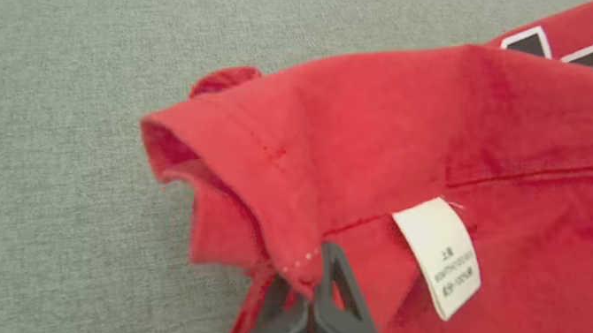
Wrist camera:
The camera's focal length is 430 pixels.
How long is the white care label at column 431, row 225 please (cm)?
3.0cm
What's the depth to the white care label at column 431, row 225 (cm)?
12.3cm
